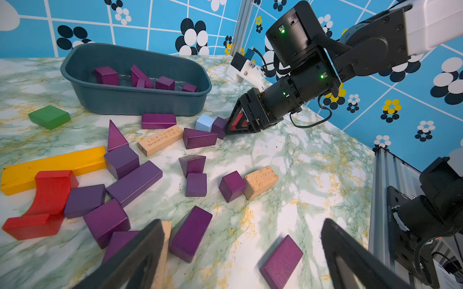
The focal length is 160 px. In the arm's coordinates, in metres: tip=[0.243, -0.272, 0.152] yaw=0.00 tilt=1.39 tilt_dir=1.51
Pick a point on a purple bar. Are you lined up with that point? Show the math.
Purple bar: at (153, 121)
Going straight down, the gripper lands at: (200, 287)
Gap right in the image ~ -0.134 m
Gap up in the image ~ 0.216 m
Image right, in the arm's axes = (cos(yaw), sin(yaw)) = (cos(0.00), sin(0.00)) = (1.000, 0.000)
Image up, in the arm's axes = (-sin(yaw), cos(yaw)) = (0.000, 1.000)
Move = gap right * image right + gap up * image up = -0.134 * (1.000, 0.000) + 0.216 * (0.000, 1.000) = (-0.134, 0.216) m
New position = tip + move = (0.243, -0.272) + (-0.134, 0.216) = (0.109, -0.056) m
Distance to move = sqrt((-0.134)**2 + 0.216**2) = 0.254 m
Lined up (within 0.02 m)? 0.254 >= 0.02, so no
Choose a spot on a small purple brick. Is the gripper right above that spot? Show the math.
Small purple brick: at (106, 220)
Going straight down, the gripper lands at: (200, 287)
Gap right in the image ~ -0.110 m
Gap up in the image ~ 0.038 m
Image right, in the arm's axes = (cos(yaw), sin(yaw)) = (cos(0.00), sin(0.00)) = (1.000, 0.000)
Image up, in the arm's axes = (-sin(yaw), cos(yaw)) = (0.000, 1.000)
Move = gap right * image right + gap up * image up = -0.110 * (1.000, 0.000) + 0.038 * (0.000, 1.000) = (-0.110, 0.038) m
New position = tip + move = (0.243, -0.272) + (-0.110, 0.038) = (0.133, -0.234) m
Distance to move = sqrt((-0.110)**2 + 0.038**2) = 0.116 m
Lined up (within 0.02 m)? 0.116 >= 0.02, so no
